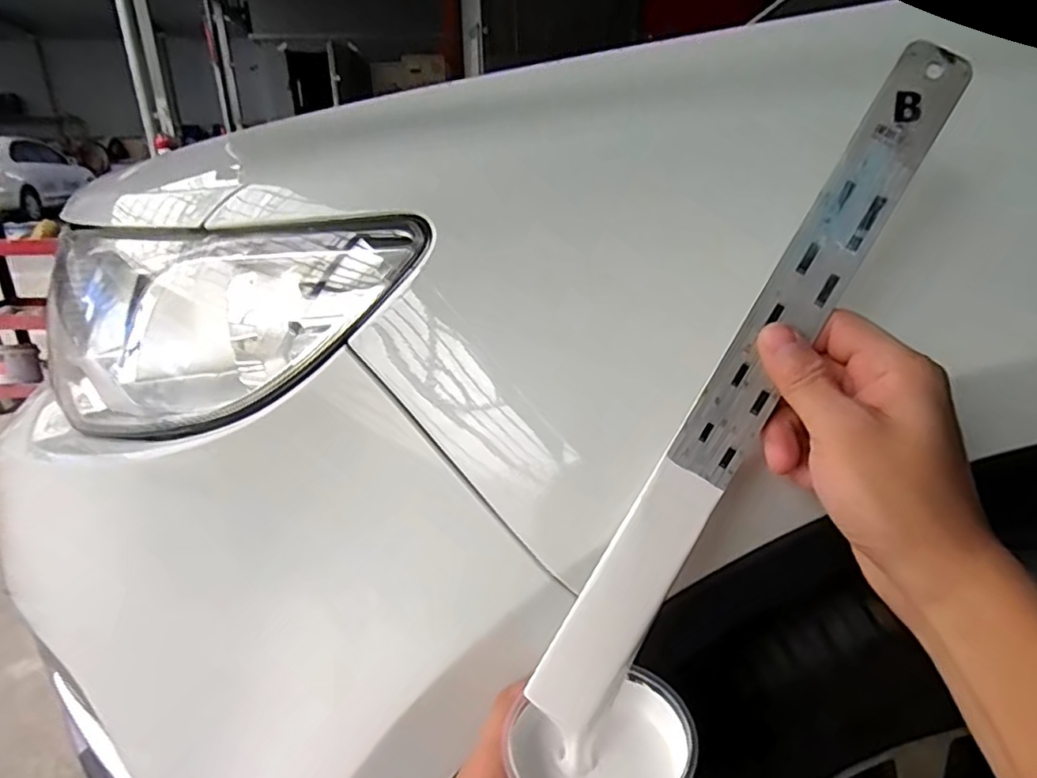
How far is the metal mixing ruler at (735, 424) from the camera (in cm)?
28.2
